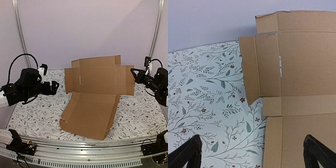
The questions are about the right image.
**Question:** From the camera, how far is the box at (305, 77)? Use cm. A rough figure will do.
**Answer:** about 30 centimeters

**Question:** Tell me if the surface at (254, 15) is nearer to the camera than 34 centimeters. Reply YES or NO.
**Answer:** NO

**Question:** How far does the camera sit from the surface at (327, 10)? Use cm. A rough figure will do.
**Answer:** about 52 centimeters

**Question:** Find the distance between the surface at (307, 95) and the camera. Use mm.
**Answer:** about 324 millimeters

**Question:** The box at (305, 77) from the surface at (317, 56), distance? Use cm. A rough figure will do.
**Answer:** about 6 centimeters

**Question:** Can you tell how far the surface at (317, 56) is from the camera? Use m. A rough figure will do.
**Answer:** about 0.27 meters

